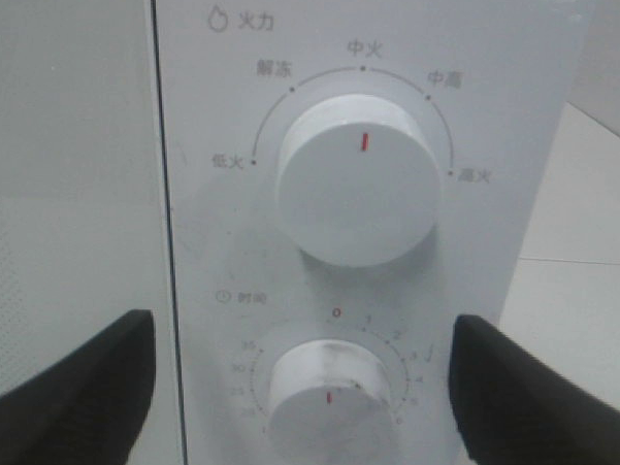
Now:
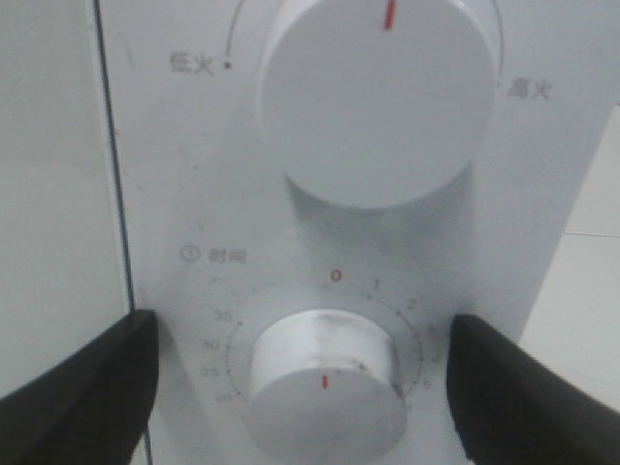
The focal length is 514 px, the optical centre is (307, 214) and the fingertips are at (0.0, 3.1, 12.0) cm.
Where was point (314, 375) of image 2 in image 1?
[320, 392]
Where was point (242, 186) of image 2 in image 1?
[263, 246]
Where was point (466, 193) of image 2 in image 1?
[435, 248]
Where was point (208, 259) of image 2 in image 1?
[237, 300]
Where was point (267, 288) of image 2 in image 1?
[283, 323]
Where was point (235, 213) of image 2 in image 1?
[258, 266]
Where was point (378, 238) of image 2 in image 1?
[368, 284]
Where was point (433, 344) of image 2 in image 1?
[417, 367]
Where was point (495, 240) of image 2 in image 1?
[460, 282]
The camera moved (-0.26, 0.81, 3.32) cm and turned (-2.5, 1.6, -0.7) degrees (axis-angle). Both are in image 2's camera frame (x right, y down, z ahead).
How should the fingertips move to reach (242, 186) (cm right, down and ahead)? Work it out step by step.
Same point in image 1: (263, 246)
Lens distortion: small
With the camera's turn undone = (263, 246) rotated by (2.5, -1.6, 0.7) degrees = (248, 223)
Disparity in y = 223 - 186 = 37 px
Pixels from centre = 223 - 214 = 9 px
Depth = (focal length * move down - pixels from centre * move ahead) / disparity = (514 * 0.81 - 9 * 3.32) / 37 = (416.34 - 29.88) / 37 = 386.46 / 37 = 10.4 cm
Right of the camera = (x - centre x) * depth / focal length = (242 - 307) * 10.4 / 514 = -1.3 cm
Down from the camera = (y - centre y) * depth / focal length = (186 - 214) * 10.4 / 514 = -0.6 cm
Offset = (right, down, depth) - fingertips = (-1.3, -0.6, 10.4) - (0.0, 3.1, 12.0) = (-1.3, -3.7, -1.6) cm
Would the fingertips close on that exact spot? no
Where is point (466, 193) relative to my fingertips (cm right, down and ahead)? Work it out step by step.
Same point in image 1: (435, 248)
Lens distortion: small
With the camera's turn undone = (435, 248) rotated by (2.5, -1.6, 0.7) degrees = (419, 227)
Disparity in x = 419 - 466 = -47 px
Pixels from centre = 419 - 307 = 112 px
Depth = (focal length * move right - pixels from centre * move ahead) / disparity = (514 * (-0.26) - 112 * 3.32) / (-47) = (-133.64 - 371.84) / (-47) = -505.48 / (-47) = 10.8 cm
Right of the camera = (x - centre x) * depth / focal length = (466 - 307) * 10.8 / 514 = 3.3 cm
Down from the camera = (y - centre y) * depth / focal length = (193 - 214) * 10.8 / 514 = -0.4 cm
Offset = (right, down, depth) - fingertips = (3.3, -0.4, 10.8) - (0.0, 3.1, 12.0) = (3.3, -3.5, -1.2) cm
Would the fingertips close on that exact spot? no
